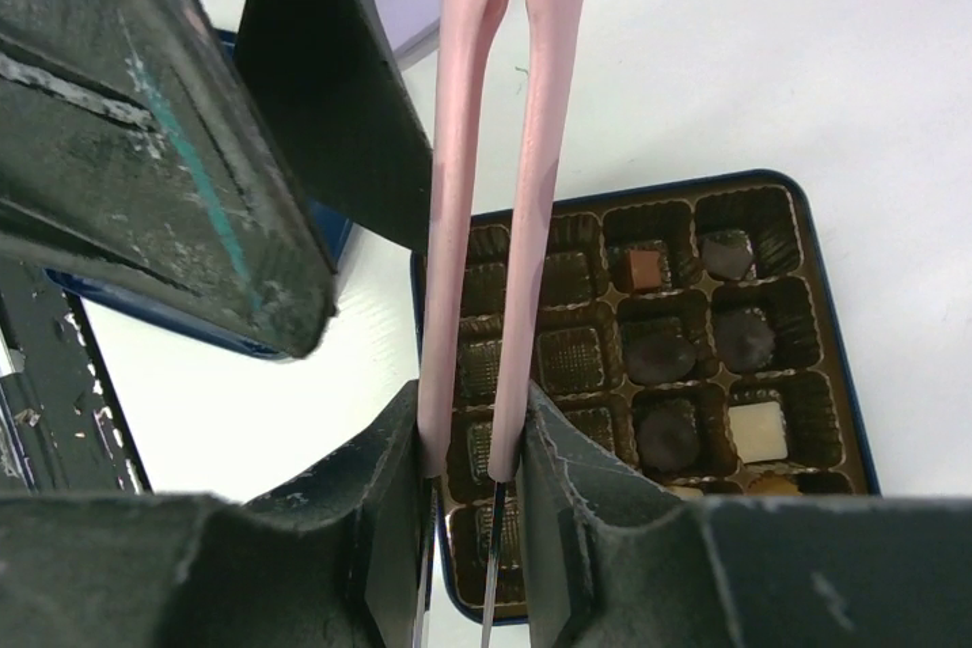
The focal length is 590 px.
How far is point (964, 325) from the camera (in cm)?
29.7
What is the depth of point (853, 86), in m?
0.326
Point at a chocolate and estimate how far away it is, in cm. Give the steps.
Location: (744, 336)
Edge pixels: (715, 345), (774, 337)
Apparent size = sqrt((774 - 715)^2 + (345 - 337)^2) = 60 px
Real size ≈ 2.9 cm
Depth = focal length * real size / apparent size = 590 * 2.9 / 60 = 28.5 cm
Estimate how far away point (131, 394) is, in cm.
34.7
